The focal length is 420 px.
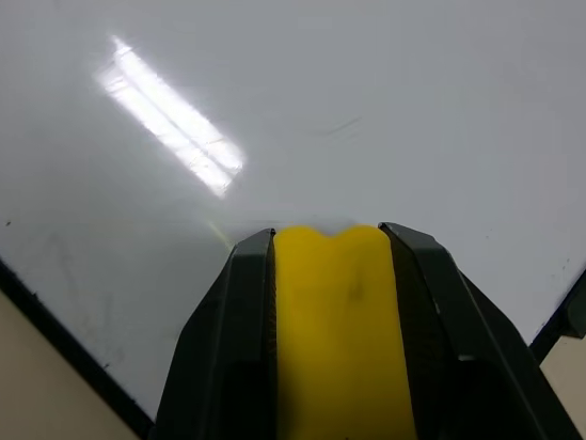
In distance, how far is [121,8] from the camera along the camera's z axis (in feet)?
0.372

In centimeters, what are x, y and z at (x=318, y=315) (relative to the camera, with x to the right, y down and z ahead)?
(0.5, 1.8, 8.2)

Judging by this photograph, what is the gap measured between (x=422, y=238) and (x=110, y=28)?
0.098 metres

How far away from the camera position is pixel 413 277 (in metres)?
0.077

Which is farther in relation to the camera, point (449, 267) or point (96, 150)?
point (96, 150)

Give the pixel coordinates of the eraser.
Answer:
(339,344)

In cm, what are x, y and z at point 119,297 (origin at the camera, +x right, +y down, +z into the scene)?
(-4.0, 1.8, 9.6)

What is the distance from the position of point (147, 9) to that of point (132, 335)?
8.7 cm

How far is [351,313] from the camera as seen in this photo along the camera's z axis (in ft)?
0.272

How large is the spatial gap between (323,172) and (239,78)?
35mm

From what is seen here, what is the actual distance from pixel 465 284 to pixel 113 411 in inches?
2.96

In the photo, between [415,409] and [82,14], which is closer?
[415,409]

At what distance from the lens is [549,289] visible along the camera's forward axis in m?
0.111

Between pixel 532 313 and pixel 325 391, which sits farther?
pixel 532 313

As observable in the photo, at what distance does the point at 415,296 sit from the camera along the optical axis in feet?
0.248

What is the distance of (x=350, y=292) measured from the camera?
85 millimetres

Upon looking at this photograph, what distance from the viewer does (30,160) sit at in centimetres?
10.0

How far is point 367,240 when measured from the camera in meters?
0.092
